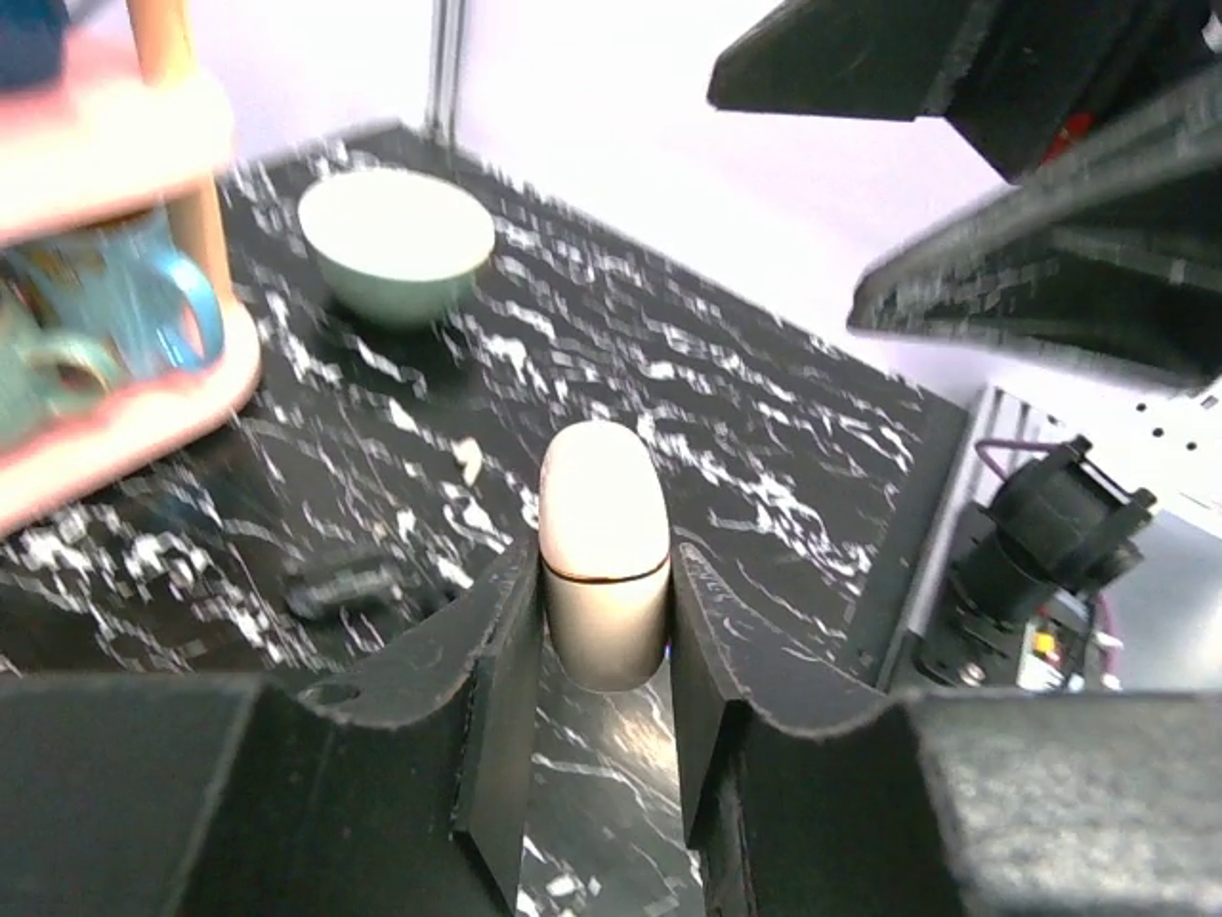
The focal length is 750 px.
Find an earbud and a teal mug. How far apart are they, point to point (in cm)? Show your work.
Earbud: at (604, 530), depth ≈ 12.3 cm
Teal mug: at (111, 281), depth ≈ 42.3 cm
Gap across the image ≈ 31.0 cm
Depth gap = 42.3 - 12.3 = 30.0 cm
Straight-line distance = sqrt(gap across the image^2 + depth gap^2) = sqrt(31.0^2 + 30.0^2) = 43.1 cm
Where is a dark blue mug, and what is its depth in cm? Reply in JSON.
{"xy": [44, 58], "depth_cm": 38.5}
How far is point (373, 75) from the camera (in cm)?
82.9
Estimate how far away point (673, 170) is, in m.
0.827
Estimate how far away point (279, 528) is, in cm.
47.4
